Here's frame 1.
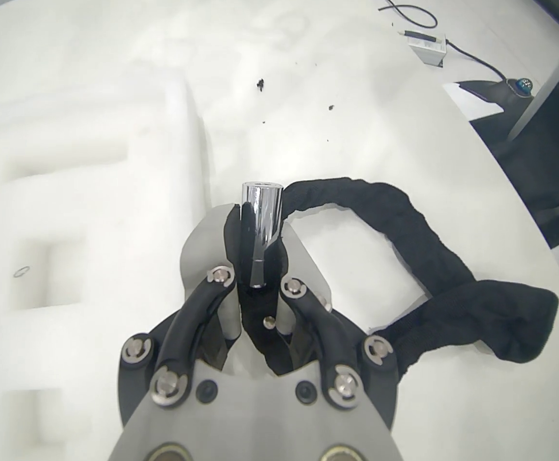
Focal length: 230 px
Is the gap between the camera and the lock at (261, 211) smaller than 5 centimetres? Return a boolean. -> false
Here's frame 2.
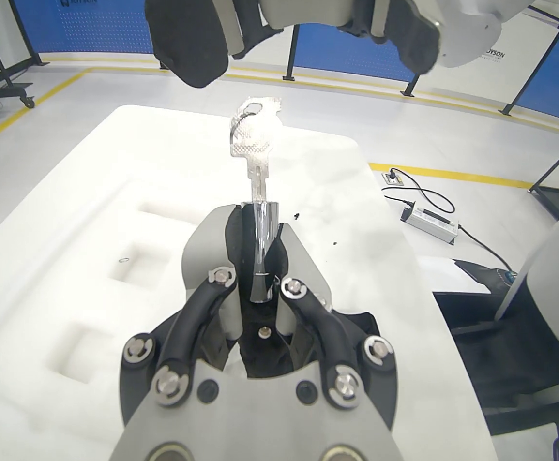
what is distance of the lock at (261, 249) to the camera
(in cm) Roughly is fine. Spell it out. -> eleven centimetres
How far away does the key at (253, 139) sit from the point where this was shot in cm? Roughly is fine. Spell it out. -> eleven centimetres
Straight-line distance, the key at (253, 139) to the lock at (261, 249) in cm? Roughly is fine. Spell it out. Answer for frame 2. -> five centimetres
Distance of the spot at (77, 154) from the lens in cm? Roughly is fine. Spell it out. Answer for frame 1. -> sixteen centimetres
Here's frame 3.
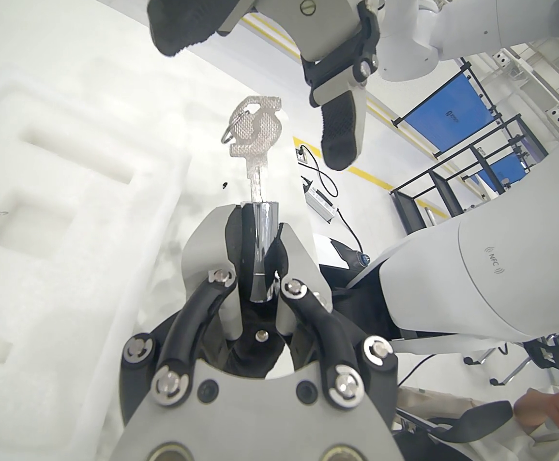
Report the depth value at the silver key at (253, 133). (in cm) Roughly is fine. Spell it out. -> eleven centimetres
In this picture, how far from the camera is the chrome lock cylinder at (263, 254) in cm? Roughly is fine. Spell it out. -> eleven centimetres
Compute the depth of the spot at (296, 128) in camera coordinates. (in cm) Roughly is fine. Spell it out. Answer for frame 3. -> one hundred eighty-eight centimetres
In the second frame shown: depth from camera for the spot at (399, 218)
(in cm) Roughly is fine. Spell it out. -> one hundred thirty-five centimetres
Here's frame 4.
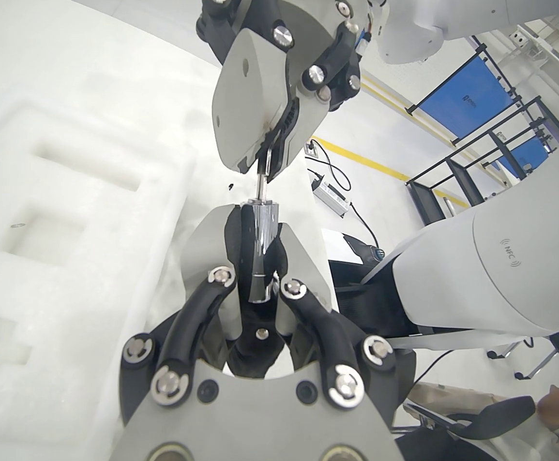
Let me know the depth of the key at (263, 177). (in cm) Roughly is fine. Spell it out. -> eleven centimetres
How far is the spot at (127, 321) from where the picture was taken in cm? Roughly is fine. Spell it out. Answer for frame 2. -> nineteen centimetres
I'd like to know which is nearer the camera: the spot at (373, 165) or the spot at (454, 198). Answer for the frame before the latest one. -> the spot at (454, 198)
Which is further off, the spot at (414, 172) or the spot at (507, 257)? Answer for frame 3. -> the spot at (414, 172)
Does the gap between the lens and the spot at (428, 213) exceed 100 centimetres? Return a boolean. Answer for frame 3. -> true
